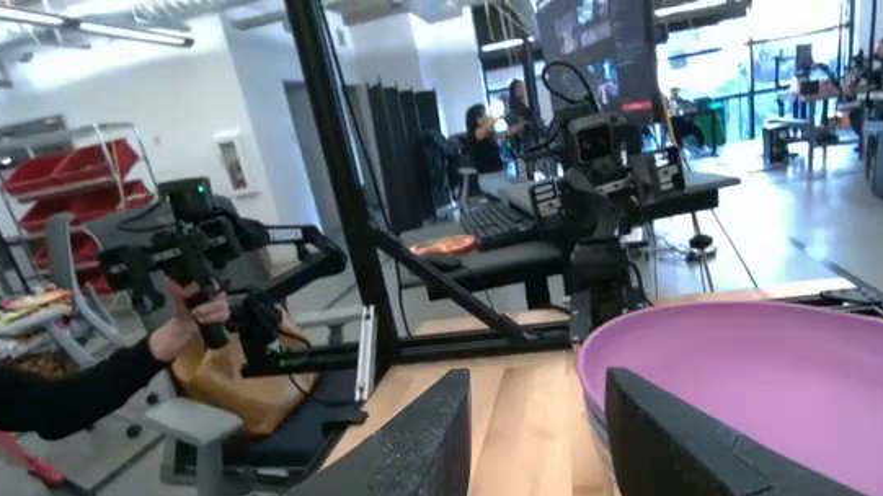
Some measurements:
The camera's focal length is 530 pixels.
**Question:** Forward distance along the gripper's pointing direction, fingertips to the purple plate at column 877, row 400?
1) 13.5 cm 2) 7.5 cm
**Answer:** 1

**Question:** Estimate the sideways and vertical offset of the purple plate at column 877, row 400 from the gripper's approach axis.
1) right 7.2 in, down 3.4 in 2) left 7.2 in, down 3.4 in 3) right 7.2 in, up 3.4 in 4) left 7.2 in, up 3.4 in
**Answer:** 1

